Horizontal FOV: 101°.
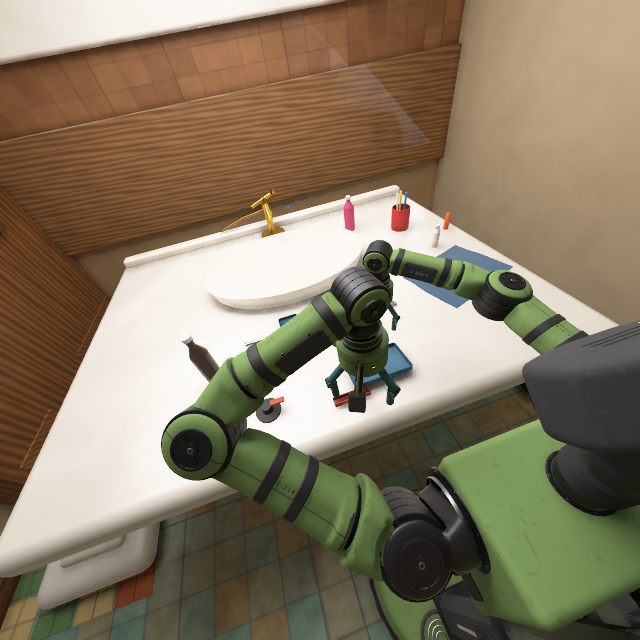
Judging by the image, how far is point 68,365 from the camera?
6.070ft

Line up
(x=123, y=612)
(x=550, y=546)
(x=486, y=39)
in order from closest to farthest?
(x=550, y=546) < (x=123, y=612) < (x=486, y=39)

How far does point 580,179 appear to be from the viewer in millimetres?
1547

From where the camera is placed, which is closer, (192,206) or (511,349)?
(511,349)

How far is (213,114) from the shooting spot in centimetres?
184.5

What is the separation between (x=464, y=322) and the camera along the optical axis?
1075 millimetres

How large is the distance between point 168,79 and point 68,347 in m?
1.959

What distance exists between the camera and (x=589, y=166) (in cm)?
148.9

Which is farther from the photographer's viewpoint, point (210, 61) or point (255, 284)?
point (210, 61)

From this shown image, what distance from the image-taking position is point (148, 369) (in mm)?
1147

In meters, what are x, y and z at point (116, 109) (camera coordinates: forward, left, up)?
(1.726, 1.339, 1.385)

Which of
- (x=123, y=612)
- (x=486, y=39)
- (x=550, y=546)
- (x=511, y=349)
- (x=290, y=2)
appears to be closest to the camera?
(x=550, y=546)

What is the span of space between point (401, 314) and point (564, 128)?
159.3cm

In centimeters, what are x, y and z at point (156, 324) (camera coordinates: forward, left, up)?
(136.1, 84.8, -2.3)

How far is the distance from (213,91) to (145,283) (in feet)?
4.582

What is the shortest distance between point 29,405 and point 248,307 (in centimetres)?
144.9

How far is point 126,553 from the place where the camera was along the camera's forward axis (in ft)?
4.224

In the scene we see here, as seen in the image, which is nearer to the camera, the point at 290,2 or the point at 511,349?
the point at 511,349

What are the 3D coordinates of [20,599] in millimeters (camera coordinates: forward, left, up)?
(1324, 1512, -1411)

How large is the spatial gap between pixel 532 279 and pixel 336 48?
2026 millimetres

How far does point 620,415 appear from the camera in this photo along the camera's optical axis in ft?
0.609

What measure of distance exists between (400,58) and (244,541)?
3.289 metres

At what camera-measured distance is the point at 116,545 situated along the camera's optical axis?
4.260ft
